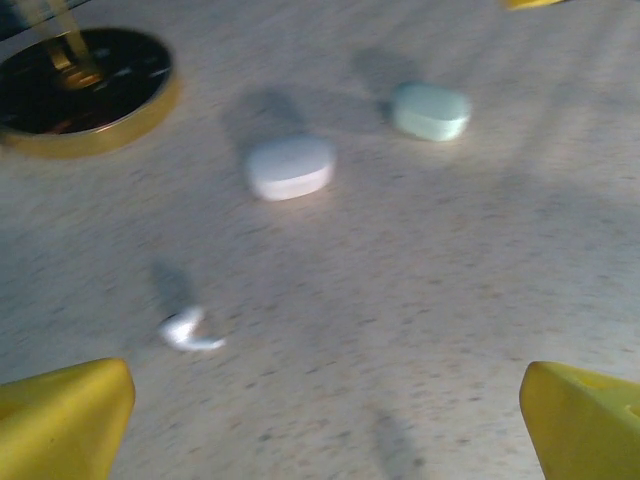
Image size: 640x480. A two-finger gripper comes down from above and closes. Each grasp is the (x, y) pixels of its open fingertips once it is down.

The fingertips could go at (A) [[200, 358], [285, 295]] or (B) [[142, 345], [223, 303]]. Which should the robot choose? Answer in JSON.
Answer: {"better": "B", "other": "slips"}

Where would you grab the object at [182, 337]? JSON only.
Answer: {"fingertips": [[158, 355], [214, 301]]}

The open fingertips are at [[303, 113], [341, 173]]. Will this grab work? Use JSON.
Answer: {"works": false, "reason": "slips"}

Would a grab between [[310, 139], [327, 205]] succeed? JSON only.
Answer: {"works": true}

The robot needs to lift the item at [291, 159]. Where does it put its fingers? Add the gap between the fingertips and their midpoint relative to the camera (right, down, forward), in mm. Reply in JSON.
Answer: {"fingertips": [[252, 145], [287, 224]], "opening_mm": 79, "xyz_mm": [-36, -40, 272]}

